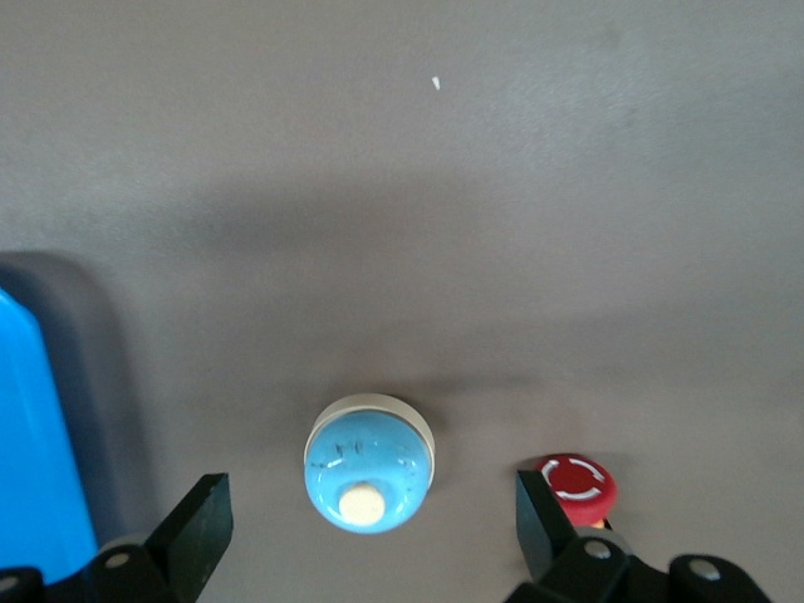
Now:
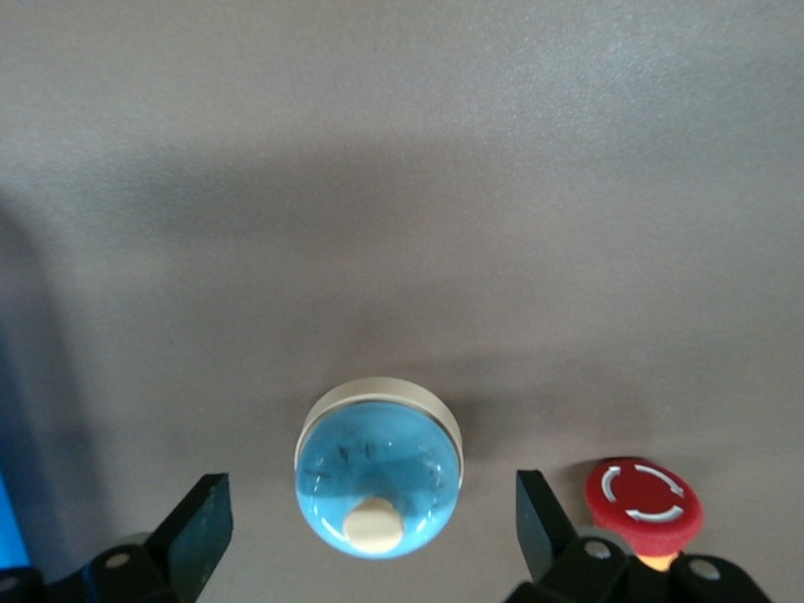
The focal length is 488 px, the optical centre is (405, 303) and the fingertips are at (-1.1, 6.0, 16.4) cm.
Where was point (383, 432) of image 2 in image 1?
[369, 434]
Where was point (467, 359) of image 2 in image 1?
[441, 374]
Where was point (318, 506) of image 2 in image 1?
[321, 491]
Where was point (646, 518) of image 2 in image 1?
[572, 497]
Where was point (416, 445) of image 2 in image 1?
[394, 444]
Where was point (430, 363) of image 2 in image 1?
[412, 377]
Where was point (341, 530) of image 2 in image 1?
[337, 510]
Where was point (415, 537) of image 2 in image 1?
[395, 514]
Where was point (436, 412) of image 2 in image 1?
[412, 419]
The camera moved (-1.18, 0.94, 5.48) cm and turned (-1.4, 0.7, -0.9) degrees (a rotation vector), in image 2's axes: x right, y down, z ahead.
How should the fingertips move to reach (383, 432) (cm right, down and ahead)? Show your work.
Match in image 1: (369, 434)
Lens distortion: small
Without the rotation = (369, 434) rotated by (1.4, -0.7, 0.9) degrees = (361, 421)
Parallax in x = 361 - 383 = -22 px
Pixels from centre = 361 - 405 = -44 px
Depth = (focal length * move right - pixels from centre * move ahead) / parallax = (488 * (-1.18) - (-44) * 5.48) / (-22) = (-575.84 - (-241.12)) / (-22) = -334.72 / (-22) = 15.2 cm
Right of the camera = (x - centre x) * depth / focal length = (383 - 405) * 15.2 / 488 = -0.7 cm
Down from the camera = (y - centre y) * depth / focal length = (432 - 303) * 15.2 / 488 = 4.0 cm
Offset = (right, down, depth) - fingertips = (-0.7, 4.0, 15.2) - (-1.1, 6.0, 16.4) = (0.4, -2.0, -1.2) cm
Between the fingers? no
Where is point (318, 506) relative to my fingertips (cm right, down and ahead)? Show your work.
Match in image 1: (321, 491)
Lens distortion: small
Without the rotation = (321, 491) rotated by (1.4, -0.7, 0.9) degrees = (313, 476)
Parallax in y = 476 - 506 = -30 px
Pixels from centre = 476 - 303 = 173 px
Depth = (focal length * move down - pixels from centre * move ahead) / parallax = (488 * 0.94 - 173 * 5.48) / (-30) = (458.72 - 948.04) / (-30) = -489.32 / (-30) = 16.3 cm
Right of the camera = (x - centre x) * depth / focal length = (318 - 405) * 16.3 / 488 = -2.9 cm
Down from the camera = (y - centre y) * depth / focal length = (506 - 303) * 16.3 / 488 = 6.8 cm
Offset = (right, down, depth) - fingertips = (-2.9, 6.8, 16.3) - (-1.1, 6.0, 16.4) = (-1.8, 0.8, -0.1) cm
Between the fingers? yes
